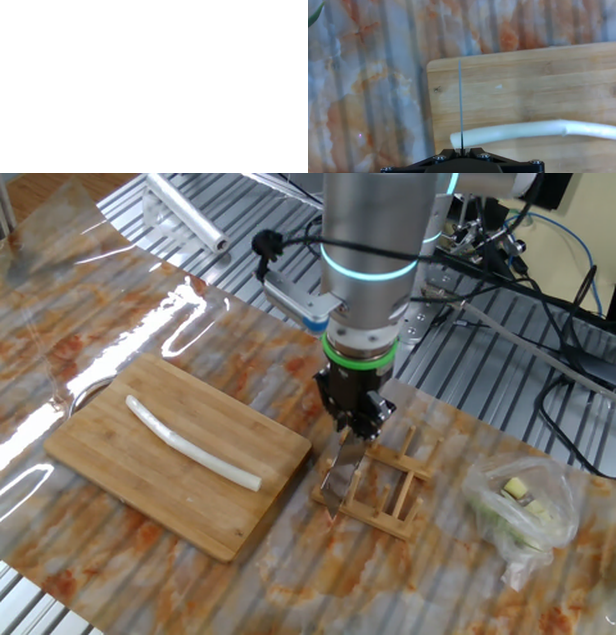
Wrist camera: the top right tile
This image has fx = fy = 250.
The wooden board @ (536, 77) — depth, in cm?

Estimated at 36.1 cm.

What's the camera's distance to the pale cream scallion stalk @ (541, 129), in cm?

The camera is 34.9 cm from the pale cream scallion stalk @ (541, 129).

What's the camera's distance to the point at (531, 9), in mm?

Somewhere near 371 mm.

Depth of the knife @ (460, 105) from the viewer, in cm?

It's roughly 36.6 cm from the lens.

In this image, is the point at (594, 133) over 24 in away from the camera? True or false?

False.

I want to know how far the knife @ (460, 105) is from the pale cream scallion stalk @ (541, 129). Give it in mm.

Somewhere around 117 mm.

